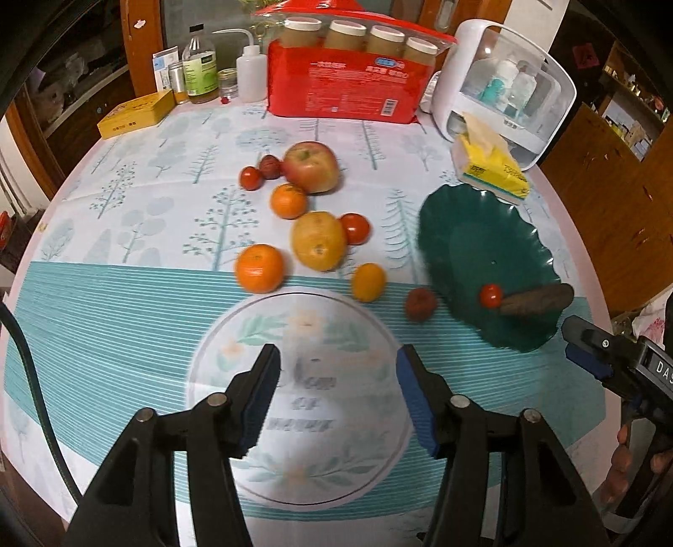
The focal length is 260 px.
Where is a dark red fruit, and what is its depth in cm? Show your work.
Location: (420, 304)
Edge pixels: (414, 322), (427, 288)
Size in the image = √((427 − 414)² + (322 − 288)²) = 36 px
True size ≈ 3.4 cm
Depth = focal length × true size ÷ size in the image = 260 × 3.4 ÷ 36 = 24.6 cm
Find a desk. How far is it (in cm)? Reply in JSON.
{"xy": [125, 303], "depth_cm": 21.0}
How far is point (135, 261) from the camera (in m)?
0.23
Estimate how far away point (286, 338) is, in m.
0.22
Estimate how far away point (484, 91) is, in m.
0.37
